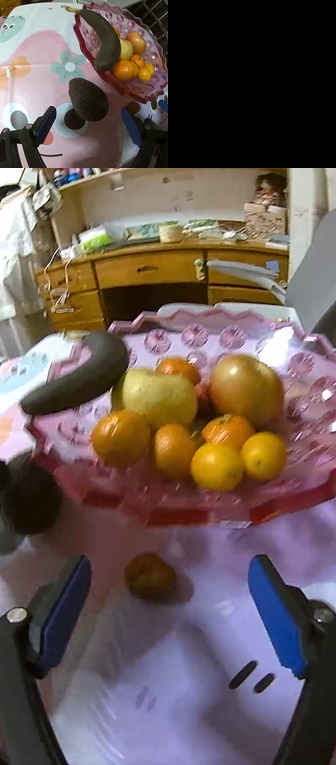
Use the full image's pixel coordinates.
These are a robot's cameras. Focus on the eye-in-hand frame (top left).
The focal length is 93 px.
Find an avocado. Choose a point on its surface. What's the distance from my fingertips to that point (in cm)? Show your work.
Where the fingertips would meet: pixel (87, 107), depth ~ 13.1 cm
Avocado: pixel (88, 99), depth ~ 12.8 cm
Ahead = object depth - fingertip depth = 12.8 - 13.1 = -0.3 cm
Right of the fingertips ~ 0.1 cm
Down from the fingertips ~ -1.1 cm
Straight-line distance = sqrt(ahead**2 + right**2 + down**2) = sqrt((-0.3)**2 + 0.1**2 + (-1.1)**2) = 1.1 cm
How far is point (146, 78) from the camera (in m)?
0.182
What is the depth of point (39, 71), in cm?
16.5
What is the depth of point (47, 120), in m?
0.085
